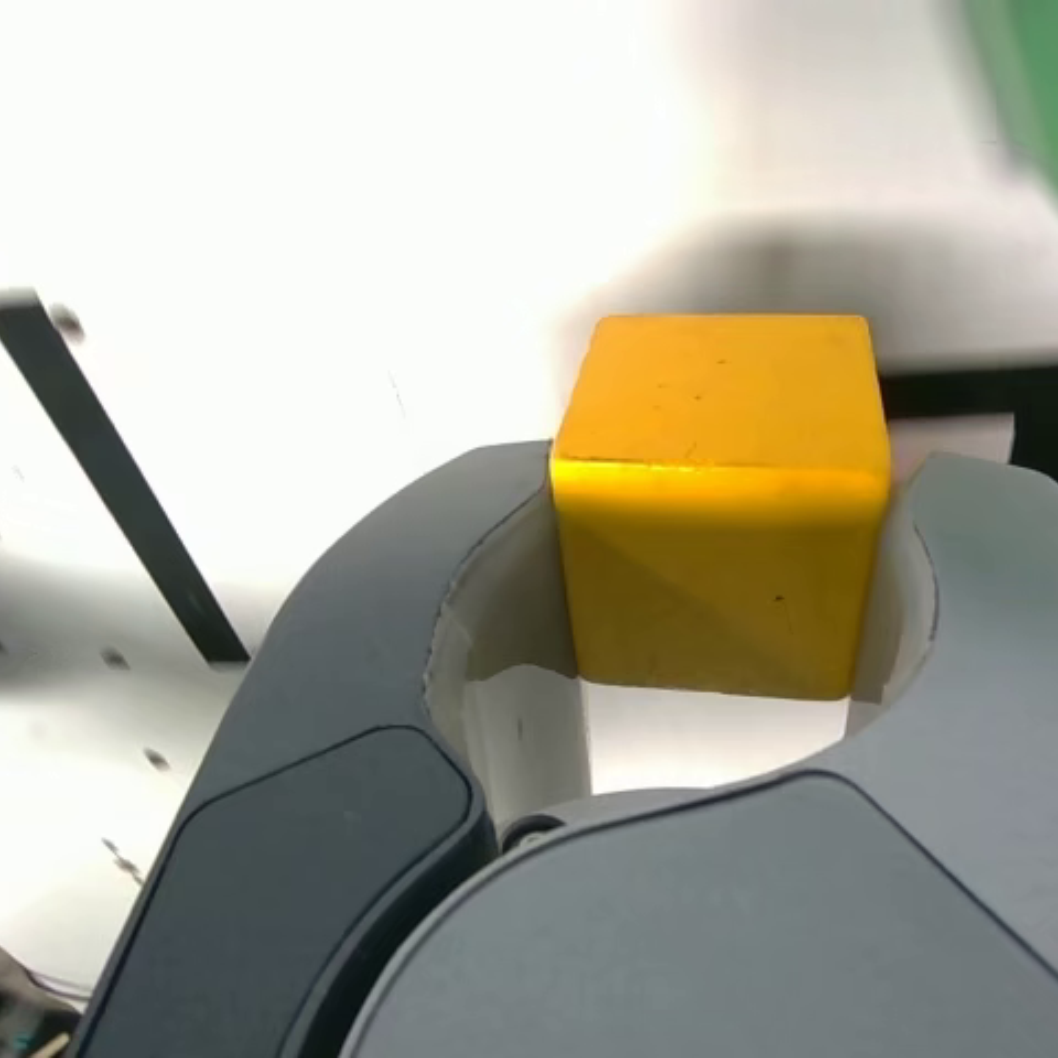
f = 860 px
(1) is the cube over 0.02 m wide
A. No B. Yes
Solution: B. Yes
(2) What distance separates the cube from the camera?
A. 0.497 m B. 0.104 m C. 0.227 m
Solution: B. 0.104 m
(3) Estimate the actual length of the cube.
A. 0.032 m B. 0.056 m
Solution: B. 0.056 m
